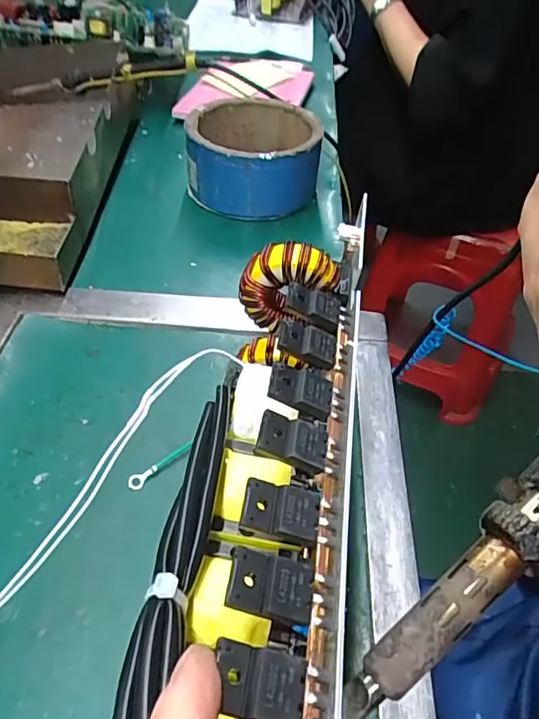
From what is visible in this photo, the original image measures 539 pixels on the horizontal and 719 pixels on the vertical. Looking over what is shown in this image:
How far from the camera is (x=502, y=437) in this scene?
4.310 ft

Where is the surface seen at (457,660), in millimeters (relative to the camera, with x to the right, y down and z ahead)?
(120, 193, 341)

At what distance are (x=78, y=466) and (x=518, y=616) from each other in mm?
303

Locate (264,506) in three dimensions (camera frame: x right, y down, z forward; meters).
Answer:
(-0.002, 0.043, 0.156)

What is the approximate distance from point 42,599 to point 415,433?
46.32 inches

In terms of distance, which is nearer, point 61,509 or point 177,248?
point 61,509

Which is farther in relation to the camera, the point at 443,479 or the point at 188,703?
the point at 443,479

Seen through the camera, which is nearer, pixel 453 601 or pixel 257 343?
pixel 453 601

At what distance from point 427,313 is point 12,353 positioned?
139.7 cm

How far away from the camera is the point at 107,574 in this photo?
26.6 cm

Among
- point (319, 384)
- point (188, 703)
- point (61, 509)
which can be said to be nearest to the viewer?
point (188, 703)

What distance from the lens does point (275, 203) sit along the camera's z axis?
474 millimetres

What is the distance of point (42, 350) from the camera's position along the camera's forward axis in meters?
0.365

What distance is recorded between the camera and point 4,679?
23.2 centimetres

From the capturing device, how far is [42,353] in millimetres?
364

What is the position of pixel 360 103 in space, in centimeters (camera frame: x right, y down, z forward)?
(14.4, -40.4, 83.8)

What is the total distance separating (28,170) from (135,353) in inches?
10.30

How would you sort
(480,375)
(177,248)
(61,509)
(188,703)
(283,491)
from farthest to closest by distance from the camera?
(480,375) > (177,248) > (61,509) > (283,491) > (188,703)

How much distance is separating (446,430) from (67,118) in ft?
3.587

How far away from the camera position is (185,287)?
410 mm

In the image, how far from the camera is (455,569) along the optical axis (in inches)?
5.15

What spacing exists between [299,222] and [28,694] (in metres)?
0.403

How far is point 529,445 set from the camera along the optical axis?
1.318 metres
